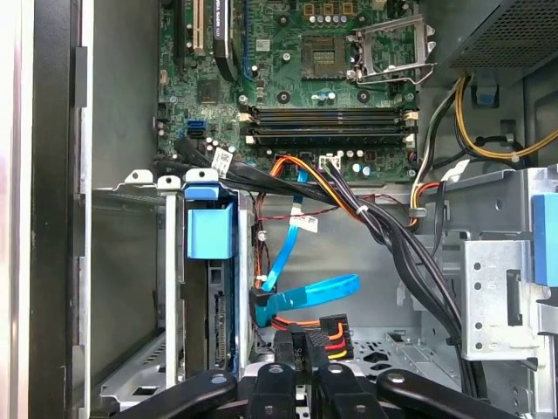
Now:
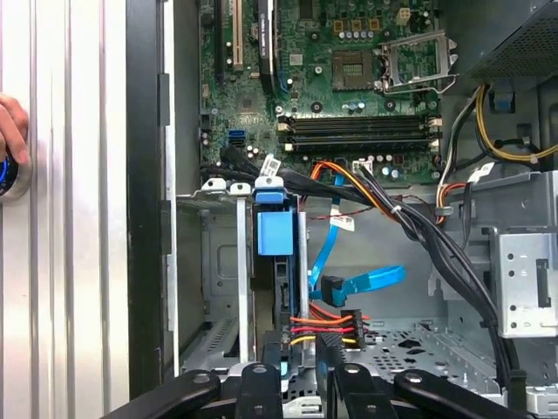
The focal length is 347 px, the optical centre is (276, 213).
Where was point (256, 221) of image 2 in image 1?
[187, 219]
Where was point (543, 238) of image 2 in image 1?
[515, 246]
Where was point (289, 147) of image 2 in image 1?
[251, 139]
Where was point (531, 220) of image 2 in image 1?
[505, 224]
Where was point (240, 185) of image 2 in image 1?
[168, 178]
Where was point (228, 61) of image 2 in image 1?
[188, 45]
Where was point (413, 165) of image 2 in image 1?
[387, 162]
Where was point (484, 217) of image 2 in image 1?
[457, 220]
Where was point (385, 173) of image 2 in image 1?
[356, 170]
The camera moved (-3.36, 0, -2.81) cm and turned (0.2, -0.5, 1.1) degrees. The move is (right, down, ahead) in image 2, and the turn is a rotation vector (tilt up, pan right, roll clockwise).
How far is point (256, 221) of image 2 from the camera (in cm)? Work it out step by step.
Match in image 1: (187, 219)
Lens distortion: small
Without the rotation = (187, 219) rotated by (-0.2, 0.5, -1.1) degrees = (190, 222)
Disparity in x = 190 − 256 = -66 px
Pixels from centre = 190 − 276 = -86 px
Depth = (focal length × move right − pixels from centre × move ahead) / disparity = (347 × (-3.36) − (-86) × (-2.81)) / (-66) = (-1165.92 − 241.66) / (-66) = -1407.58 / (-66) = 21.3 cm
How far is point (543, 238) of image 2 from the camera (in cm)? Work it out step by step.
Match in image 1: (515, 246)
Lens distortion: small
Without the rotation = (515, 246) rotated by (-0.2, 0.5, -1.1) degrees = (520, 243)
Disparity in x = 520 − 543 = -23 px
Pixels from centre = 520 − 276 = 244 px
Depth = (focal length × move right − pixels from centre × move ahead) / disparity = (347 × (-3.36) − 244 × (-2.81)) / (-23) = (-1165.92 − (-685.64)) / (-23) = -480.28 / (-23) = 20.9 cm
